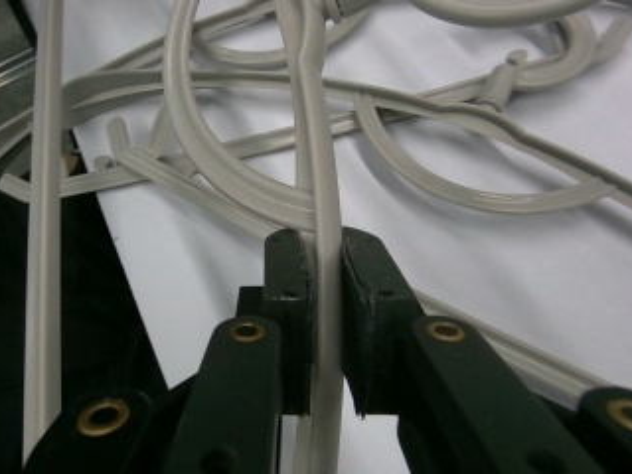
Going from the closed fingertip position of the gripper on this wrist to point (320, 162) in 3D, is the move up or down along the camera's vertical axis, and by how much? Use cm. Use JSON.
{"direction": "up", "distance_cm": 2.2}

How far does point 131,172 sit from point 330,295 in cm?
17.1

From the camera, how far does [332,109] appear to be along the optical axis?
0.23 m

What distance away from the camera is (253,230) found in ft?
0.67

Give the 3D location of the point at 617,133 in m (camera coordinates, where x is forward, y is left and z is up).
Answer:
(0.218, -0.145, 0.050)

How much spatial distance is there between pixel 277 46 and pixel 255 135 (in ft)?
0.21

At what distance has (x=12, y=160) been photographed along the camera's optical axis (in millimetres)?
233

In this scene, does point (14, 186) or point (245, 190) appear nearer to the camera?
point (245, 190)

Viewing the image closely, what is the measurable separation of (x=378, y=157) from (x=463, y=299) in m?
0.08

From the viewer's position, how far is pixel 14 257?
229mm

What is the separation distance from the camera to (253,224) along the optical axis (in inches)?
8.02

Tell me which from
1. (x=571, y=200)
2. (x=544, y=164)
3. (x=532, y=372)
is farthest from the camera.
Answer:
(x=544, y=164)

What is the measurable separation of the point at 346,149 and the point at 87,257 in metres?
0.14

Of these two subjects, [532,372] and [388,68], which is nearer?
[532,372]

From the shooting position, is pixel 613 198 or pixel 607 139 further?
pixel 607 139

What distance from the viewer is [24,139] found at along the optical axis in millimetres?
232

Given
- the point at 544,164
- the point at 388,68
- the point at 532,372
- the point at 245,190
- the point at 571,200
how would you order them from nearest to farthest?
1. the point at 245,190
2. the point at 532,372
3. the point at 571,200
4. the point at 544,164
5. the point at 388,68

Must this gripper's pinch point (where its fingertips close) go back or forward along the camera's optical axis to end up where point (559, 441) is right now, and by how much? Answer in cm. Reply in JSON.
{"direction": "back", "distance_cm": 6.4}

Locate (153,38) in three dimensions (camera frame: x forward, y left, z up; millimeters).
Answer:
(262, 103, 126)

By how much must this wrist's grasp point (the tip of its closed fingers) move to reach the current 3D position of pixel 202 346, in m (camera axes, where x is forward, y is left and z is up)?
(0.073, 0.050, -0.042)

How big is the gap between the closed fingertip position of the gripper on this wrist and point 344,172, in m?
0.11

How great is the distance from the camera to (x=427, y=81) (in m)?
0.24

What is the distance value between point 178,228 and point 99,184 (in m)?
0.05

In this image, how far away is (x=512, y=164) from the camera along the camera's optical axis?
0.703 feet

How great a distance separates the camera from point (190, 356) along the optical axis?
0.18 metres

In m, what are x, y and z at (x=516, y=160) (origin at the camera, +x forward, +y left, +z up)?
(0.215, -0.096, 0.037)

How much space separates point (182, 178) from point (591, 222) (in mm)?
190
